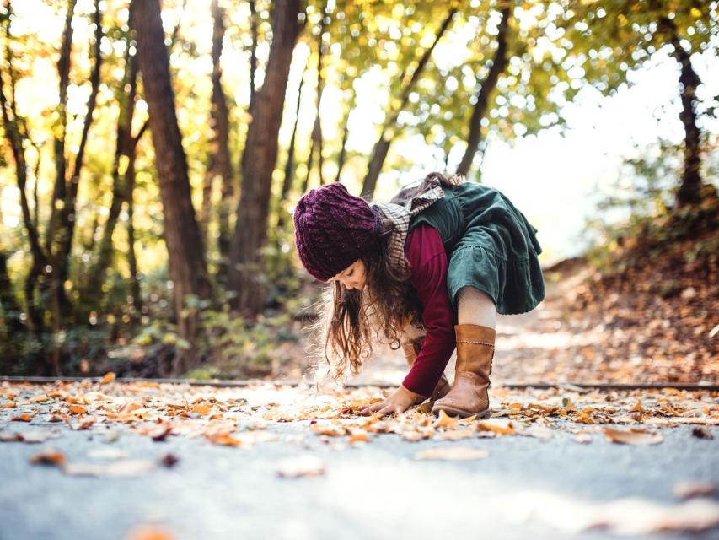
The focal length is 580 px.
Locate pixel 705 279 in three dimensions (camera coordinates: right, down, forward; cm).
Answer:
(382, 11, 643)

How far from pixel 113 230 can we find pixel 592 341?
6606 millimetres

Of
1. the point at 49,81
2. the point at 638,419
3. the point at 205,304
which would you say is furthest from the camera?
the point at 49,81

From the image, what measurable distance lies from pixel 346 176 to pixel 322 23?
28.2ft

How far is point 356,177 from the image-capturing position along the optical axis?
17062 mm

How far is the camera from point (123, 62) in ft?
25.7

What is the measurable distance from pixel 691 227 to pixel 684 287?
129cm

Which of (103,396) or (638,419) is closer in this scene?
(638,419)

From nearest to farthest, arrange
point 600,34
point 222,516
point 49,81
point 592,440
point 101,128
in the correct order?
point 222,516 → point 592,440 → point 600,34 → point 49,81 → point 101,128

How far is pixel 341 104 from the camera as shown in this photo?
45.5 feet

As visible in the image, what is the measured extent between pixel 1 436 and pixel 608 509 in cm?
154

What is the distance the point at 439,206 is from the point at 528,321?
23.6ft

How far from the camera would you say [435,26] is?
8528mm

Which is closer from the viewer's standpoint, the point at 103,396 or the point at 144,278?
the point at 103,396

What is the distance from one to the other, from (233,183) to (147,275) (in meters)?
2.46

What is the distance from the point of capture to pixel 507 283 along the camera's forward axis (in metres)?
2.72

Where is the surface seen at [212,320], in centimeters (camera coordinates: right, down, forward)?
(-151, 52, 596)

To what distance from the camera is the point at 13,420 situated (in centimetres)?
205

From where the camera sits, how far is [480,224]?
2.67 metres

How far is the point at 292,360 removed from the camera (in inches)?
259

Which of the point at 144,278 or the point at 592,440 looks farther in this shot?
the point at 144,278

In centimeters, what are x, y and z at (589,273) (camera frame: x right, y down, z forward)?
(382, 6, 964)

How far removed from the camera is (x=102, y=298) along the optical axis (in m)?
7.44
